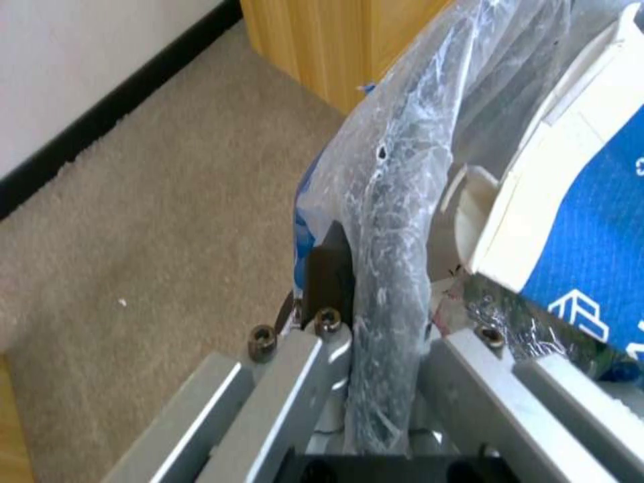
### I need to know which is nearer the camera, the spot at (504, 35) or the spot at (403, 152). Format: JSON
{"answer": "spot at (403, 152)"}

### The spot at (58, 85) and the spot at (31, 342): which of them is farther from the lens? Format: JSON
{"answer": "spot at (58, 85)"}

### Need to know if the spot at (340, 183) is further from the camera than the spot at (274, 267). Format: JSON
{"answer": false}

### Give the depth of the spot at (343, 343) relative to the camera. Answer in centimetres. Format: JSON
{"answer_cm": 9.4}

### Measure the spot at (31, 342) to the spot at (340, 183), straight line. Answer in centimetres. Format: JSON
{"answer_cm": 64.4}

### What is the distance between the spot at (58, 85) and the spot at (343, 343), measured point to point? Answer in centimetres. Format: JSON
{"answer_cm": 79.6}

